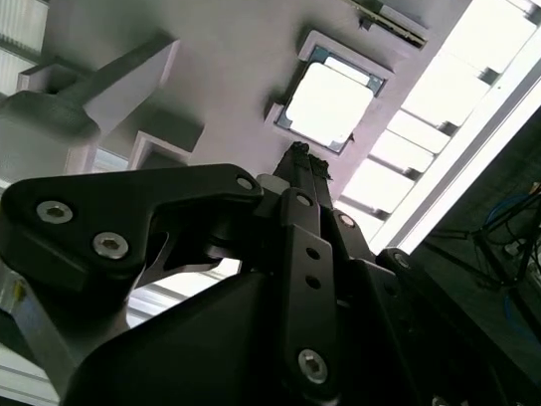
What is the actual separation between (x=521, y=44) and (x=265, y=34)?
155mm

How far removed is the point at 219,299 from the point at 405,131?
227 millimetres

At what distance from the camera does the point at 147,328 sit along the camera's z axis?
0.213 feet

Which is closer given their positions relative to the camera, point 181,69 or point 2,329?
point 2,329

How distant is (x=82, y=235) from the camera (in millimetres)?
72

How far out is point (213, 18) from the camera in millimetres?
229

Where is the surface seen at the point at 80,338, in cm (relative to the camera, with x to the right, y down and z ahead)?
(-3.2, 2.3, 6.6)

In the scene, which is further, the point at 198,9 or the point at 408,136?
the point at 408,136

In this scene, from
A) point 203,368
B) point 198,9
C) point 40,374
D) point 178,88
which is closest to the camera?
point 203,368

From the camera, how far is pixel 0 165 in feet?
0.417

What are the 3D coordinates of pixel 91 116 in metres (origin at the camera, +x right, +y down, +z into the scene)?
(-0.066, -0.032, 0.146)

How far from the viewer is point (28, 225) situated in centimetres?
6.8

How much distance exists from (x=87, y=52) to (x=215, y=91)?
8.3 cm

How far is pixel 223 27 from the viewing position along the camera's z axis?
23.1 centimetres

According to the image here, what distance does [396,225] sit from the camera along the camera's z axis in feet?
1.016

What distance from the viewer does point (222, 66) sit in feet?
0.798

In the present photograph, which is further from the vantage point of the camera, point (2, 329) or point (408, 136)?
point (408, 136)

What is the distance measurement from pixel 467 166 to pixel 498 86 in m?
0.058

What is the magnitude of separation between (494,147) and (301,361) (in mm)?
263

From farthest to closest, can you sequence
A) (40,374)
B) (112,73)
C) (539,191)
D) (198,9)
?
(539,191), (40,374), (198,9), (112,73)

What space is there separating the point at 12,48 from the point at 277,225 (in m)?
0.244

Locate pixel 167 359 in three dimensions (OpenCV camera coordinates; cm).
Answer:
(-1.6, 2.4, 6.1)

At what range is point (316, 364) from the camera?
6.5 centimetres
